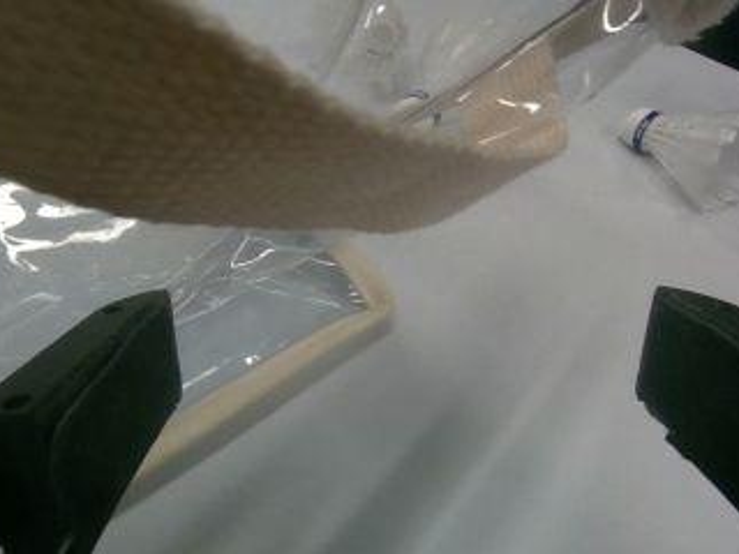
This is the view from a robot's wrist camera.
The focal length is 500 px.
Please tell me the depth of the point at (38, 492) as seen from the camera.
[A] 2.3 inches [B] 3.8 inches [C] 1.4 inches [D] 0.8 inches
A
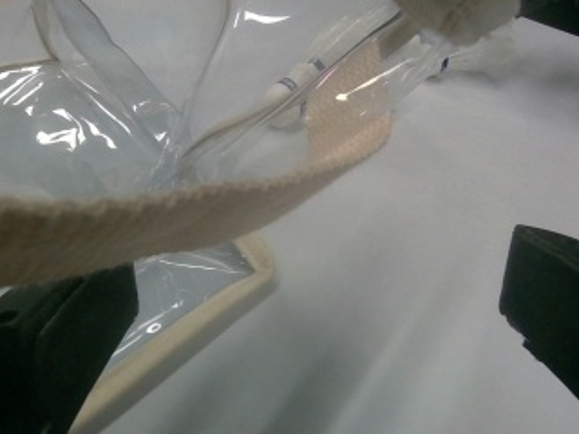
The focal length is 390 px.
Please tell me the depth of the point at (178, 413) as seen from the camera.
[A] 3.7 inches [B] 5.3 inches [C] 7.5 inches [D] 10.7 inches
B
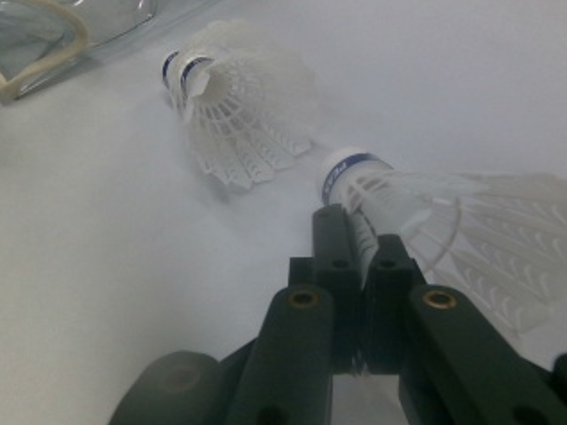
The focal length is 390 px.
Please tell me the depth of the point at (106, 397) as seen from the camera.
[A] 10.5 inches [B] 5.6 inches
B
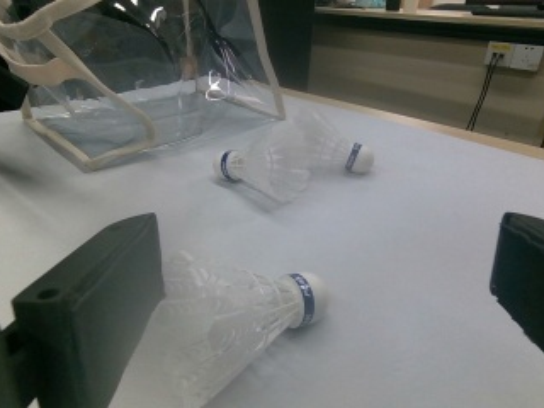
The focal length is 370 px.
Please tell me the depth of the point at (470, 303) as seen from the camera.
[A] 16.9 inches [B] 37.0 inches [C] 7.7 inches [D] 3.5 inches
C
